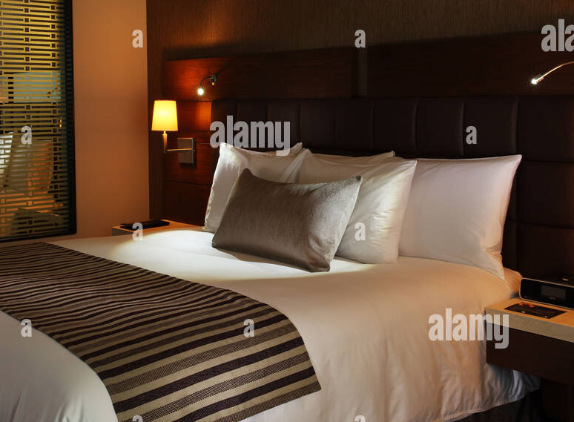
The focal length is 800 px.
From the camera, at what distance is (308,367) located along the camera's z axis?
235cm

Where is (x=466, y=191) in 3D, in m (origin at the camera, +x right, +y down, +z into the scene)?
(0.69, -0.08, 3.11)

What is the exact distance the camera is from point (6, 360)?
213 cm

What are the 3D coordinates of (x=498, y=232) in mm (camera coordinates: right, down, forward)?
(806, 80, 3102)

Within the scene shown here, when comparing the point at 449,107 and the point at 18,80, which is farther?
the point at 18,80

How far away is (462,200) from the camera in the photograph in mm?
3109

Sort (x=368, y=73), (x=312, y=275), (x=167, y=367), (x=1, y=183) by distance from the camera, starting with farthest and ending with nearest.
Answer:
(x=1, y=183) > (x=368, y=73) > (x=312, y=275) > (x=167, y=367)

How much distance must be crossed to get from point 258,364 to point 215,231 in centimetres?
154

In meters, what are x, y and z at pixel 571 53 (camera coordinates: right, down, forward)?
(1.07, -0.59, 3.03)

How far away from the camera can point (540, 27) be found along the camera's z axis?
3162mm

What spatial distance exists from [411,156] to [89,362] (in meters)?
1.94

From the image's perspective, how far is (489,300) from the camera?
9.68ft

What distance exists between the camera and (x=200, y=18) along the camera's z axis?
4722mm

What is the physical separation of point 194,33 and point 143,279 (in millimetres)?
2325

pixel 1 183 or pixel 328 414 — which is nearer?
pixel 328 414

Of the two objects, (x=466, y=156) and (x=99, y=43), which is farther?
(x=99, y=43)

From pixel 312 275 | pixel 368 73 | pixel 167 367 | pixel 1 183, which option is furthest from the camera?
pixel 1 183

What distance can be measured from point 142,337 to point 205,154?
2.53 m

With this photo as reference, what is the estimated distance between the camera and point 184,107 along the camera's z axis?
4.79 meters

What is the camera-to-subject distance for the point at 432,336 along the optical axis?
274 cm

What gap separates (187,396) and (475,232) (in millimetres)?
1438

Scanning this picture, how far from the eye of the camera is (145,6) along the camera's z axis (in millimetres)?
5140

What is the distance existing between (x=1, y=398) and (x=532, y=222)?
2064mm
